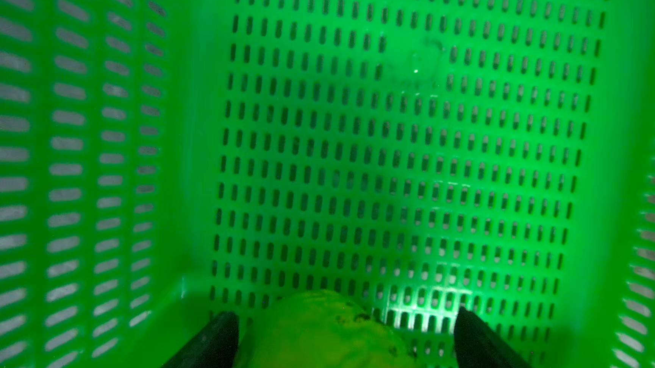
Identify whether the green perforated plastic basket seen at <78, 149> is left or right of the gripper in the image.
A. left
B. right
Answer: A
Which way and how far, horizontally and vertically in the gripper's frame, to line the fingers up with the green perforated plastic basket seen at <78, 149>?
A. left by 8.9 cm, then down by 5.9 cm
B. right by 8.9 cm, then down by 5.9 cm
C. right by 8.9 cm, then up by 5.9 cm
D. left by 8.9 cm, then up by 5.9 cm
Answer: D
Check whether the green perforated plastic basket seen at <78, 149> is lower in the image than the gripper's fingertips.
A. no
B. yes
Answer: A
